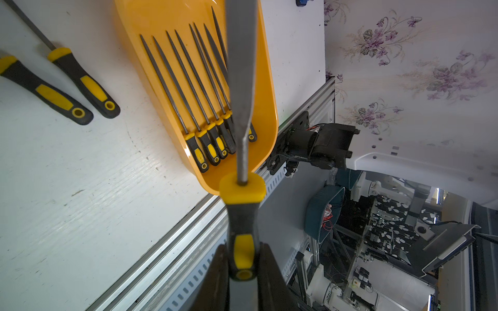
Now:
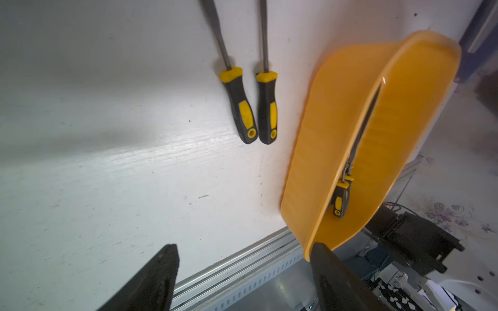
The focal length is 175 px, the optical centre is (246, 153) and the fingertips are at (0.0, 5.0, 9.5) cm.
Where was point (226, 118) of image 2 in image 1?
[45, 110]
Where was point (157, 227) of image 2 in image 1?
[36, 241]
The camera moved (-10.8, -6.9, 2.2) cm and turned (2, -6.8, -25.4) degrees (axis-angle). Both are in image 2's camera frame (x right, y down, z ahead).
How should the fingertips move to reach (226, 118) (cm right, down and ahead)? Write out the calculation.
In image 1: (45, 110)
Lens distortion: small
With the camera's turn undone = (45, 110) rotated by (-2, 6.8, 25.4) degrees = (120, 53)
Parallax in x = 120 − 226 = -106 px
Pixels from centre = 120 − 246 = -126 px
Depth = (focal length × move right − pixels from centre × move ahead) / parallax = (175 × (-10.8) − (-126) × 2.2) / (-106) = (-1890 − (-277.2)) / (-106) = -1612.8 / (-106) = 15.2 cm
Right of the camera ≈ -1.7 cm
Down from the camera ≈ -2.8 cm
Offset = (right, down, depth) − fingertips = (-1.7, -2.8, 15.2) − (0.0, 5.0, 9.5) = (-1.7, -7.8, 5.7) cm
Between the fingers? no
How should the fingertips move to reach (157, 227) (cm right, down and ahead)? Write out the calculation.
In image 1: (36, 241)
Lens distortion: small
With the camera's turn undone = (36, 241) rotated by (-2, 6.8, 25.4) degrees = (63, 153)
Parallax in x = 63 − 157 = -94 px
Pixels from centre = 63 − 246 = -183 px
Depth = (focal length × move right − pixels from centre × move ahead) / parallax = (175 × (-10.8) − (-183) × 2.2) / (-94) = (-1890 − (-402.6)) / (-94) = -1487.4 / (-94) = 15.8 cm
Right of the camera ≈ -8.0 cm
Down from the camera ≈ 6.4 cm
Offset = (right, down, depth) − fingertips = (-8.0, 6.4, 15.8) − (0.0, 5.0, 9.5) = (-8.0, 1.4, 6.3) cm
Between the fingers? no
